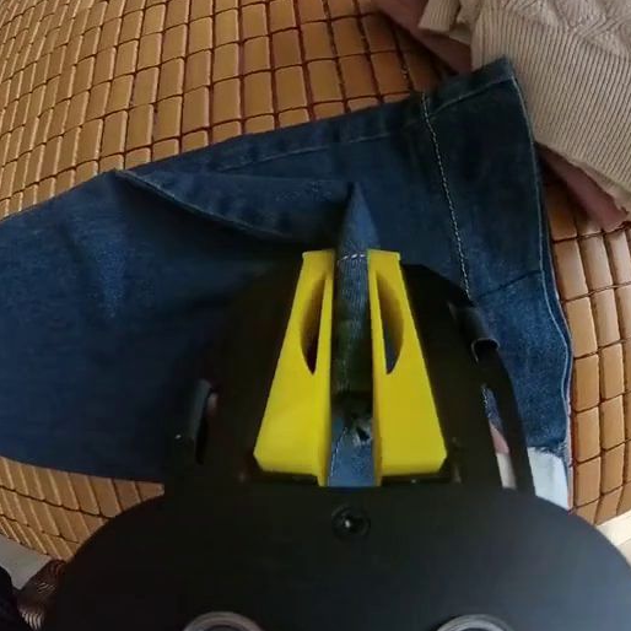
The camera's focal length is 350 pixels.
What's nearer the camera in this picture, the spot at (x=129, y=297) or the spot at (x=538, y=371)? The spot at (x=538, y=371)
What's the z-distance of the spot at (x=151, y=252) from the camera? A rough figure will do. 17 centimeters
What is the direct line distance between the spot at (x=538, y=371) and the spot at (x=183, y=125)? A rough figure will do. 24 centimeters
Does the spot at (x=352, y=26) lie beyond 30 centimeters of the camera? (yes/no) No
How far is the spot at (x=109, y=89) away from the spot at (x=593, y=421)? A rough figure will do. 39 centimeters
Depth estimate for the spot at (x=593, y=421), please. A rough figure will do. 16 centimeters
Estimate the real-world distance between the spot at (x=151, y=252) and the spot at (x=352, y=26). A rough figure will do. 18 centimeters
